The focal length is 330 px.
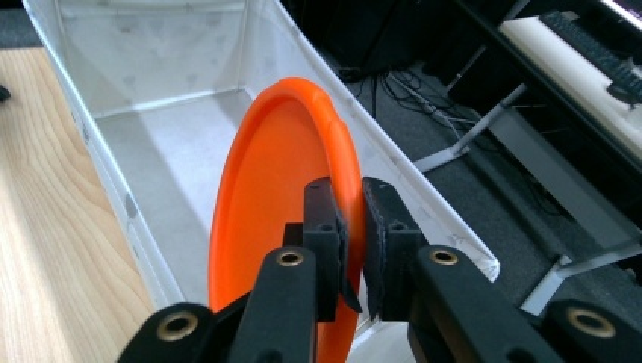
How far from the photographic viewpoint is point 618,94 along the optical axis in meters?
0.97

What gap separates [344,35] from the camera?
5.505 feet

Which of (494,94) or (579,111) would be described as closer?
(579,111)

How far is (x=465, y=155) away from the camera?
1.82 m

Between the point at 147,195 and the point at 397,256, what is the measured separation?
1.441ft

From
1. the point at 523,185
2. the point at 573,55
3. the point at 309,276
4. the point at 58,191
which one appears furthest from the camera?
the point at 523,185

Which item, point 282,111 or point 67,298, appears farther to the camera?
point 67,298

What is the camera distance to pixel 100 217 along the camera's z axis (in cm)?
40.6

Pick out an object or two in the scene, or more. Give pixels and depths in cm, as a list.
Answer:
- plate [276, 220]: 20.6 cm

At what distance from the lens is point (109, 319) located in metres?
0.35

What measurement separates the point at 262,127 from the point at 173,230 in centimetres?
27.5

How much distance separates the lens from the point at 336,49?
175.3cm

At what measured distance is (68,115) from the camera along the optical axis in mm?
465

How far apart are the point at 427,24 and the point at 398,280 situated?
6.397 ft

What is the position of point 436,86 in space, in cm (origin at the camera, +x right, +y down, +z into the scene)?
(73.6, -59.7, 207.6)

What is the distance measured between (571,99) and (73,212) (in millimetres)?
1087

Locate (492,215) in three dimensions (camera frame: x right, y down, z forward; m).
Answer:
(0.863, 0.172, 1.641)

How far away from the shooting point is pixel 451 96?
206.1 cm
